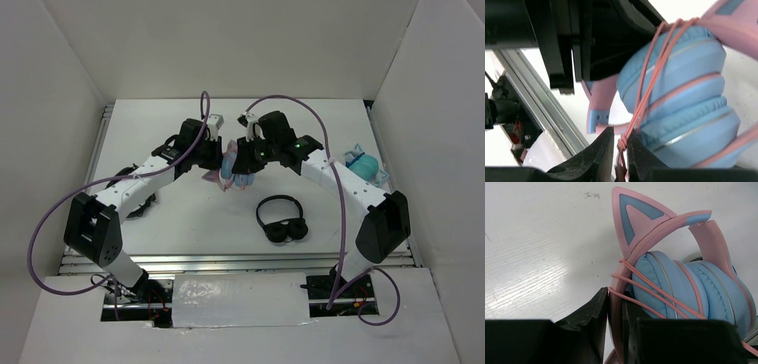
- How far forward of the tool tip is the cups at pixel 681,107, along the tool axis?
- 0.5 centimetres
- Sighting down the gripper, is the cups at pixel 681,107 within 2 centimetres of that line? (Y/N)
- N
